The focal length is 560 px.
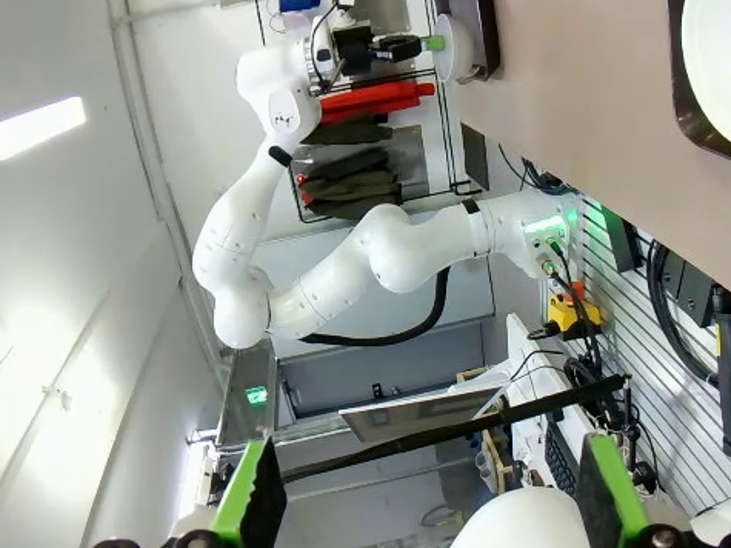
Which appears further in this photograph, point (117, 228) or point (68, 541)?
point (117, 228)

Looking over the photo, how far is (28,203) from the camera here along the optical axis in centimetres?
228.8

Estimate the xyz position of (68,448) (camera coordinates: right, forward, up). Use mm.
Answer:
(-1369, 2212, -770)

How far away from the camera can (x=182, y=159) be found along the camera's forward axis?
4.012m

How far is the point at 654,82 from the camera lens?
418mm

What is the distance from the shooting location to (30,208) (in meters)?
2.306

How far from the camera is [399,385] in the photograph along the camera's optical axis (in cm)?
519.6

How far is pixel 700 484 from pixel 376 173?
3655 millimetres

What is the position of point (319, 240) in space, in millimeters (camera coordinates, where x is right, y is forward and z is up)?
(-365, 4376, 260)

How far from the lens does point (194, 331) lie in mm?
4224

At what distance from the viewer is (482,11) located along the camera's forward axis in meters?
0.759

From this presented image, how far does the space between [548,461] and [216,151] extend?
137.78 inches

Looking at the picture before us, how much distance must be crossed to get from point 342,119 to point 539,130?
10.895 ft

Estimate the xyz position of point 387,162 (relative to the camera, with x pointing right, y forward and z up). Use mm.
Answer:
(155, 4168, 845)

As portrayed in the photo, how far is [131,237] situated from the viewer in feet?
11.106

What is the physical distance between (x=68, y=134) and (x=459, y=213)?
8.510 ft

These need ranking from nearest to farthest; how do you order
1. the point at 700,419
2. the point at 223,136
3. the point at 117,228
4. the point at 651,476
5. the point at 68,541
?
the point at 700,419 < the point at 651,476 < the point at 68,541 < the point at 117,228 < the point at 223,136

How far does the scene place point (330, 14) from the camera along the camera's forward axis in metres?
0.852

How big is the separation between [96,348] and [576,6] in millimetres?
2808

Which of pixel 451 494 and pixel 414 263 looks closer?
pixel 414 263

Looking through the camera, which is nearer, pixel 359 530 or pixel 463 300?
pixel 359 530

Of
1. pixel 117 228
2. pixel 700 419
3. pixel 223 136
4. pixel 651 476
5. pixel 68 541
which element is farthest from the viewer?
pixel 223 136

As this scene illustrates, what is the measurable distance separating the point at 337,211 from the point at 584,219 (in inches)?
129.20
